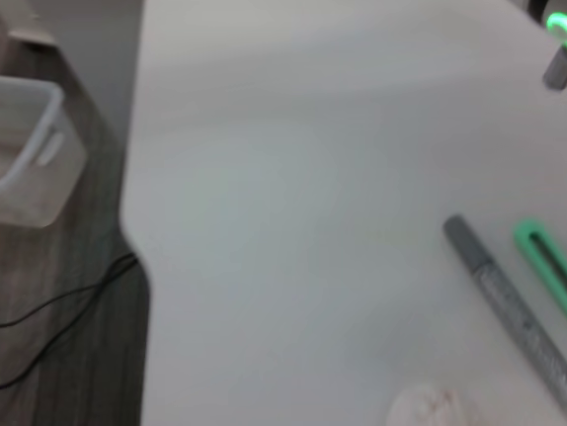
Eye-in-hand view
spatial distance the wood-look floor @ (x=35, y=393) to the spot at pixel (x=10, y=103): 0.59 m
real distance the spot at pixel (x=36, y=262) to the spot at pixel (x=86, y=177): 0.22 m
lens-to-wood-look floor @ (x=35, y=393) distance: 1.13 m
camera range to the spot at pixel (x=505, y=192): 0.34 m
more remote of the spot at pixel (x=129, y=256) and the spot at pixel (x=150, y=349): the spot at pixel (x=129, y=256)
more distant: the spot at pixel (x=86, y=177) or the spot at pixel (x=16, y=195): the spot at pixel (x=86, y=177)
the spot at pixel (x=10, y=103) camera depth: 1.27 m
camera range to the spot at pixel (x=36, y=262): 1.27 m
